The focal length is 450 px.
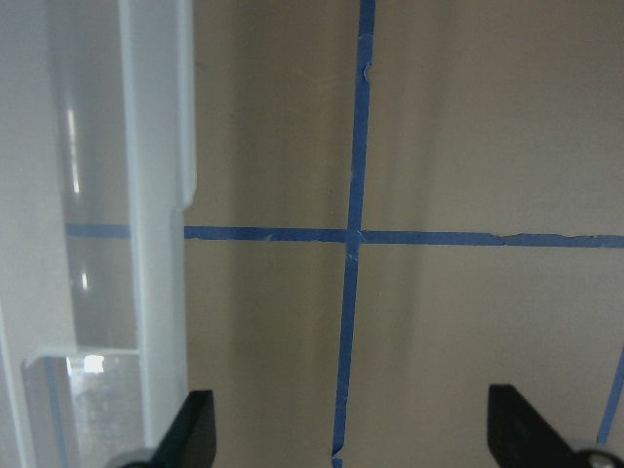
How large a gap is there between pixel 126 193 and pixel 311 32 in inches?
6.52

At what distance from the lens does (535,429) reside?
11.5 centimetres

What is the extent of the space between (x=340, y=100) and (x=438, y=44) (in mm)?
73

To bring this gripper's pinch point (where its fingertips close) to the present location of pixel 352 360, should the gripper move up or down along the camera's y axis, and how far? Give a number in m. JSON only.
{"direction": "down", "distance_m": 0.044}

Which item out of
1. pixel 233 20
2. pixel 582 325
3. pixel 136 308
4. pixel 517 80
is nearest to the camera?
pixel 233 20

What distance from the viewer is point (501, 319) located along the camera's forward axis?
1.190 ft

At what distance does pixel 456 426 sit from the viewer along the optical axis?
1.290ft

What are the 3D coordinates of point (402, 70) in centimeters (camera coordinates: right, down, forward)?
(5.8, -10.8, 30.1)

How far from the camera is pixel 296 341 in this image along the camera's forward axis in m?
0.359

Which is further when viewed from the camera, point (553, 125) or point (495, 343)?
point (495, 343)

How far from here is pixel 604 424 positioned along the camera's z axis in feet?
1.319

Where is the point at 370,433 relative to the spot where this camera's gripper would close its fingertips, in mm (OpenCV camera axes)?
(37, 114, 230)

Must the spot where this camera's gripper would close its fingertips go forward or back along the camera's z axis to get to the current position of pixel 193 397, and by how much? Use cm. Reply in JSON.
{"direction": "back", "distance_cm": 2.2}

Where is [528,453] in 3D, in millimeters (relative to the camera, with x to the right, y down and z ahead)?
(55, 57, 116)

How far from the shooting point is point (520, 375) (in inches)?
14.99

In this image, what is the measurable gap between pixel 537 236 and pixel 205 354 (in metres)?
0.272

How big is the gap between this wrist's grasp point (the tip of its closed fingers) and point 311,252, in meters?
0.182

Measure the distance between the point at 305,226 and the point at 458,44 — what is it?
160mm

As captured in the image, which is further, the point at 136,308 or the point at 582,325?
the point at 582,325

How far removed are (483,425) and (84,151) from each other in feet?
1.264

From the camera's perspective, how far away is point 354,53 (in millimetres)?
296

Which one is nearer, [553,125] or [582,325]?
[553,125]

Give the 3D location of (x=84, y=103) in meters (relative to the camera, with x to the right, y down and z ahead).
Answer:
(-0.150, -0.085, 0.296)

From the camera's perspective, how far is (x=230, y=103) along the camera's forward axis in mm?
301

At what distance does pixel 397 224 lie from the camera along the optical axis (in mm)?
333

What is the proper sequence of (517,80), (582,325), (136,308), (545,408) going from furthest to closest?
(545,408) > (582,325) > (136,308) > (517,80)

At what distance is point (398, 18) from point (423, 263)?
0.172 m
